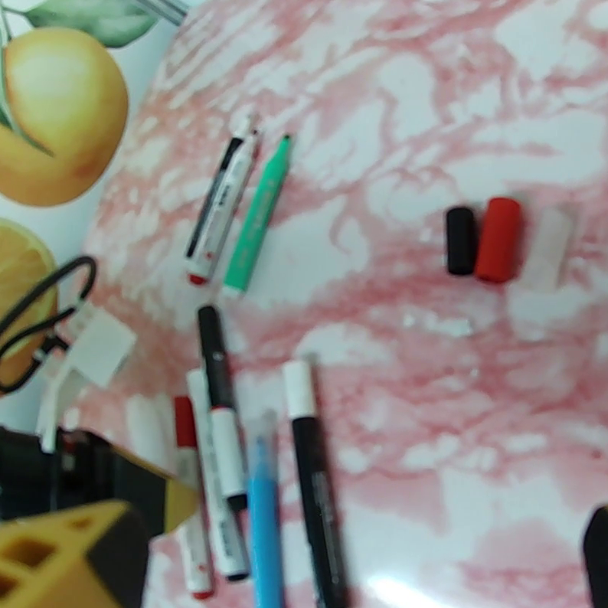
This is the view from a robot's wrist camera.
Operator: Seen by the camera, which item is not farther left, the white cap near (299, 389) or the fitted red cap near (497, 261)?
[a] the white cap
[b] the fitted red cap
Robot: b
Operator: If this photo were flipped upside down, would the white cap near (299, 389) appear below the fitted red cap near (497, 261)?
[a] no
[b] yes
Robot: a
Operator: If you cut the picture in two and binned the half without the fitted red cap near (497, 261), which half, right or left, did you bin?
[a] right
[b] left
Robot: b
